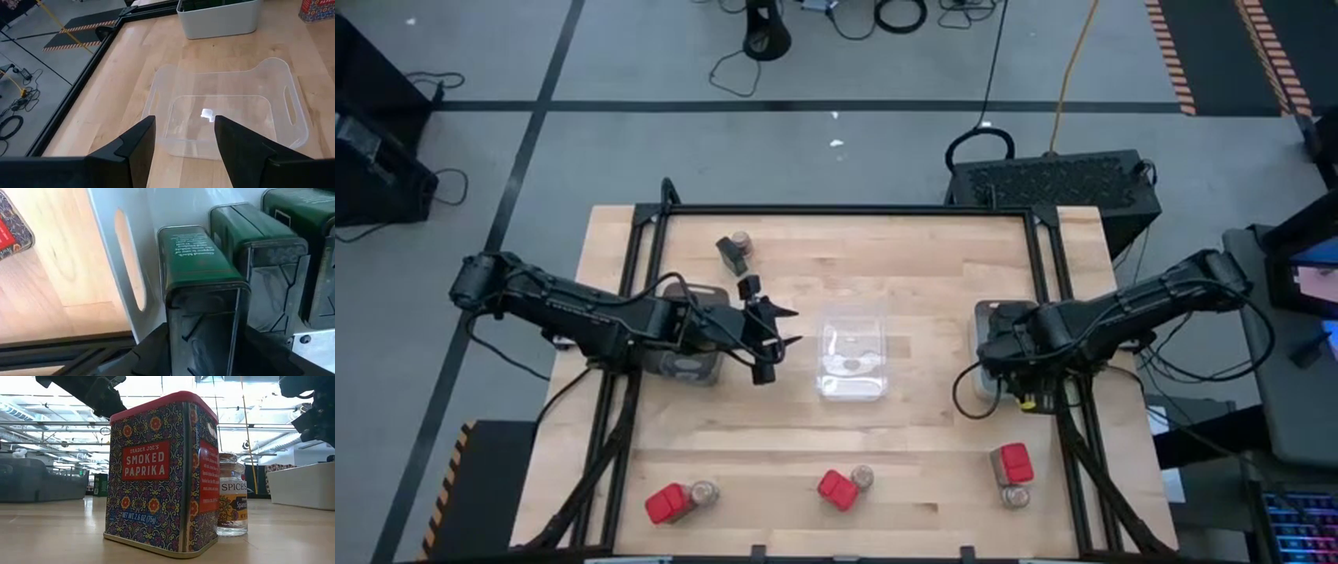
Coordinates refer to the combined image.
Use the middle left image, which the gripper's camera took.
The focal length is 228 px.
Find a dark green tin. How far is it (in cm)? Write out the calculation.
Position in the image: (198, 299)
Endpoints: (166, 313), (237, 306)
Span in pixels = √((237 - 166)² + (313 - 306)²) = 71 px
True span ≈ 2.5 cm
Depth = focal length × true span / span in pixels = 228 × 2.5 / 71 = 8.0 cm
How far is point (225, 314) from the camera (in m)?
0.081
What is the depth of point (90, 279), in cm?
19.4
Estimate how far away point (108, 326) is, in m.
0.221
